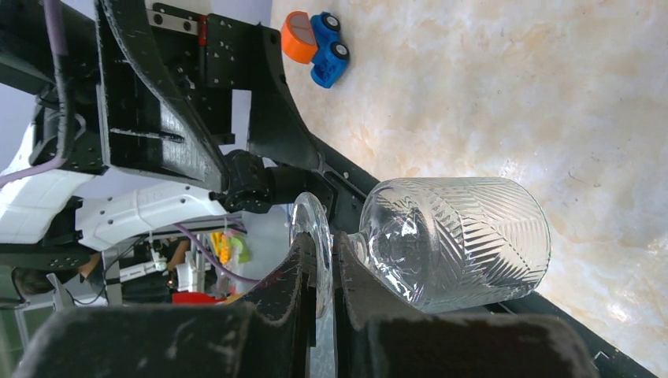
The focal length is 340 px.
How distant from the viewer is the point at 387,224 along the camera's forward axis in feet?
0.499

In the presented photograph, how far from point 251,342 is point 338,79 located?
477 mm

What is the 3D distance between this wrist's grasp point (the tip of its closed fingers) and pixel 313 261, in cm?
4.0

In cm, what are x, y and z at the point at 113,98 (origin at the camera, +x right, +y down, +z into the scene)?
(-12.4, -5.2, 18.9)

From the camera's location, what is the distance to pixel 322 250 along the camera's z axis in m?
0.121

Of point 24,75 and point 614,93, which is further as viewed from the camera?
point 24,75

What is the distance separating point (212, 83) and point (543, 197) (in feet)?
0.852

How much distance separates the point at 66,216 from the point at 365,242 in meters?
0.475

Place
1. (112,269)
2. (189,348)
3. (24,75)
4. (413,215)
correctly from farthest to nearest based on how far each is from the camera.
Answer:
(112,269)
(24,75)
(413,215)
(189,348)

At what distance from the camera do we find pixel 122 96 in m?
0.192

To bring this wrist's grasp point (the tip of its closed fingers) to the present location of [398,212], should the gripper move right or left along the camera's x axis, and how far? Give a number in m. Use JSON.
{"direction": "right", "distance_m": 0.032}

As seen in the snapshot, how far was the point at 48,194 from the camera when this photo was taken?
0.356m

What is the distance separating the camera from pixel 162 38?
0.710 ft

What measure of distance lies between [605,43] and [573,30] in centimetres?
2.4

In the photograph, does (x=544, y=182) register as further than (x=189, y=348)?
Yes

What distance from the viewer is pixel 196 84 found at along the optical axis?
0.800 ft

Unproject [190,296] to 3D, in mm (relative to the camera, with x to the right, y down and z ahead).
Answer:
(-420, 307, 988)

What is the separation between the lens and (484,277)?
0.481ft

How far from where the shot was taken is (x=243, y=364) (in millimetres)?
32

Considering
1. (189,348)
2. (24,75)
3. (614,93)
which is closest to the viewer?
(189,348)

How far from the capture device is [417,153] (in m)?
0.361

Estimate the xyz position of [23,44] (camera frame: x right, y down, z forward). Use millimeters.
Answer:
(-200, -95, 217)

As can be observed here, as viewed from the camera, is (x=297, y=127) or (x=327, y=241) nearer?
(x=327, y=241)

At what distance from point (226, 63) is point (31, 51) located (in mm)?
123

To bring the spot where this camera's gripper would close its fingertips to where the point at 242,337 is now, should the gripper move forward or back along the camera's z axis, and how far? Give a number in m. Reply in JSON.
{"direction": "back", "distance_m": 0.117}

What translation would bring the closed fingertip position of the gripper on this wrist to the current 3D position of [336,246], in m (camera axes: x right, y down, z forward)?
(0.005, -0.001, -0.028)

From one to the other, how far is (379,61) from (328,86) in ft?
0.307
